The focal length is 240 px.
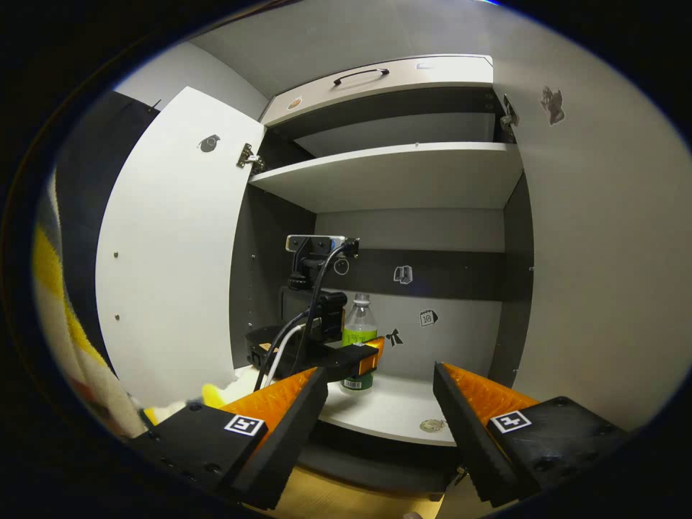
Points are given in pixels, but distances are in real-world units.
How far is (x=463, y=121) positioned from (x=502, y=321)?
464 mm

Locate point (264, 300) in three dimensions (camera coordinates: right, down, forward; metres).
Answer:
(-0.179, 0.098, 0.470)

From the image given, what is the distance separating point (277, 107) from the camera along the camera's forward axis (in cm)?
40.8

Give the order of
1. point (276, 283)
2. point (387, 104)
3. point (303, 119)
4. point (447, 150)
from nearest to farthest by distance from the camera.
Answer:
point (447, 150) < point (387, 104) < point (303, 119) < point (276, 283)

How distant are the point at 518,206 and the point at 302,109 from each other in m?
0.452

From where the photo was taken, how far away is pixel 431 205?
1.522 ft

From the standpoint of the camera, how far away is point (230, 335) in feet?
1.267

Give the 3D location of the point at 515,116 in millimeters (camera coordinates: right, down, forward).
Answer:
(194, -201, 166)

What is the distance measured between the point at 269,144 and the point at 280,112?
8.8cm

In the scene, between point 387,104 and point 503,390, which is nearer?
point 503,390

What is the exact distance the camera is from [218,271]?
1.187 ft

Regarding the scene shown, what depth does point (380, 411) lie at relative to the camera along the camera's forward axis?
0.301 metres

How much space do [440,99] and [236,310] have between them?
1.916 feet

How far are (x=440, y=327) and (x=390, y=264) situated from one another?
0.193m

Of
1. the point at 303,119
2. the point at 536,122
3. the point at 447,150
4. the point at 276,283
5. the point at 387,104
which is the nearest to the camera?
the point at 536,122

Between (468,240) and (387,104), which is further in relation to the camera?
(468,240)

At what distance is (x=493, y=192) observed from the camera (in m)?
0.343

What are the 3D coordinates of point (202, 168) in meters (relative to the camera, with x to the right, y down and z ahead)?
(-0.250, -0.175, 0.309)

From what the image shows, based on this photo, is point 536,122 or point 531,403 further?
point 536,122

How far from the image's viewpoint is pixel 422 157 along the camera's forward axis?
0.933 feet

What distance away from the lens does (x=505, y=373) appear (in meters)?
0.243

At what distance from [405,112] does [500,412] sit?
501 mm

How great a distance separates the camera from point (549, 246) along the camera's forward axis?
0.139 meters
